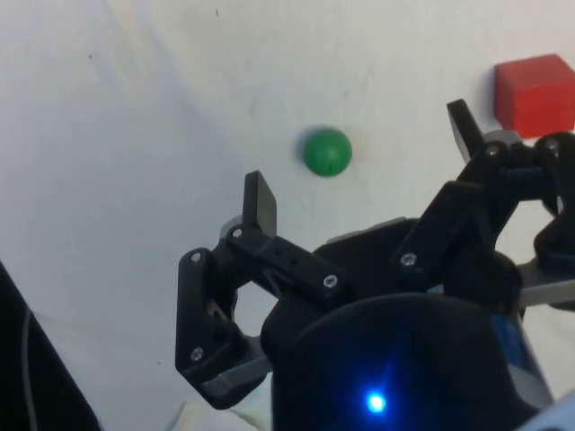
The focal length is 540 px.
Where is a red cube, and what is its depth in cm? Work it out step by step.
Pixel: (536, 90)
Endpoints: (534, 57), (534, 136)
Apparent span = 136 - 57 = 79 px
Actual span ≈ 6.6 cm
Distance from the camera = focal length · actual span / apparent span = 540 · 6.6 / 79 = 45.1 cm
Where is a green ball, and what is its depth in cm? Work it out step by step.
Pixel: (326, 151)
Endpoints: (327, 128), (327, 176)
Apparent span = 176 - 128 = 48 px
Actual span ≈ 4.1 cm
Distance from the camera = focal length · actual span / apparent span = 540 · 4.1 / 48 = 46.1 cm
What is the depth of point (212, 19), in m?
0.434
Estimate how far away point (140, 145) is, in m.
0.505
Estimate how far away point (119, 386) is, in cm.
73.6
